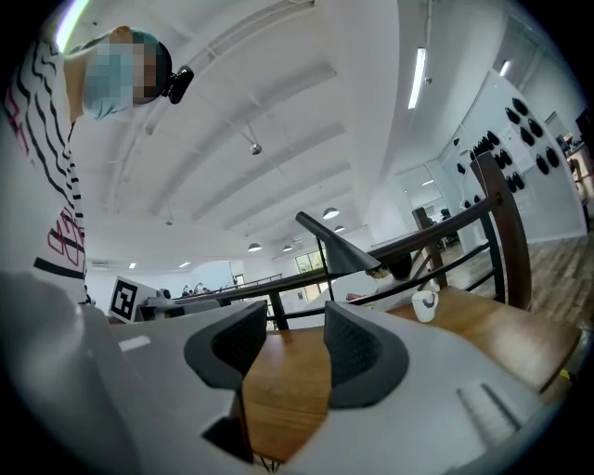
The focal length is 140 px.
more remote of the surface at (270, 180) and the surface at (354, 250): surface at (270, 180)
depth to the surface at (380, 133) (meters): 1.61
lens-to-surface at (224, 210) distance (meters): 4.44
